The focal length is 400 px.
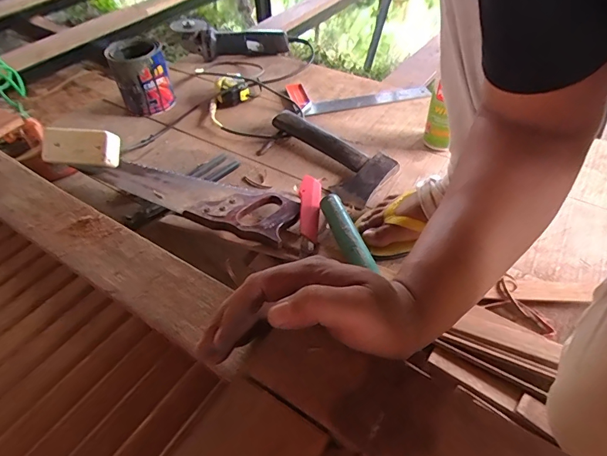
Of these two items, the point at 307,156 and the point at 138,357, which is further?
the point at 307,156

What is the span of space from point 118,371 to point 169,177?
0.42 meters

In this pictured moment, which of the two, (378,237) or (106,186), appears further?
(106,186)

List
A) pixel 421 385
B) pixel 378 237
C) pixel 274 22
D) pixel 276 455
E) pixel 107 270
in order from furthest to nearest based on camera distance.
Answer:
pixel 274 22 → pixel 378 237 → pixel 107 270 → pixel 421 385 → pixel 276 455

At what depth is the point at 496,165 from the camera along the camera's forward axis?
33.3 cm

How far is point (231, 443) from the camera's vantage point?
0.766 ft

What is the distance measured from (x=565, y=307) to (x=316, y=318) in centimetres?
42.9

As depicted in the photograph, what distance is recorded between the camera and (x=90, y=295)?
359mm

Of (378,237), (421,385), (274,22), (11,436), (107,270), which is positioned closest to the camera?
(421,385)

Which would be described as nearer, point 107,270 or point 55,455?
point 55,455

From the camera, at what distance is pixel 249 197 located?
63.0 cm

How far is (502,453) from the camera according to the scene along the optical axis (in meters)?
0.22

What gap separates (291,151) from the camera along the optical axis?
0.76 meters

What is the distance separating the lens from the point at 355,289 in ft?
0.80

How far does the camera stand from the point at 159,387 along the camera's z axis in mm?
305

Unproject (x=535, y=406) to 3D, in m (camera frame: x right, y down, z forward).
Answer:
(0.233, 0.180, 0.406)

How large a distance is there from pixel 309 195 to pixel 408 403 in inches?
16.27

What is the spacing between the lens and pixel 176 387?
0.980 ft

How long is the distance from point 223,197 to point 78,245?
0.26 meters

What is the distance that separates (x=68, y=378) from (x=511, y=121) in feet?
1.35

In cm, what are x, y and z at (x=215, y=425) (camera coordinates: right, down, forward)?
(-5.3, 11.8, 24.2)

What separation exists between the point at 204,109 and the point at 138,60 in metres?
0.15

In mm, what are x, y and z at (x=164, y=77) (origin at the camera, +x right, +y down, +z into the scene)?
(-293, -318, 851)
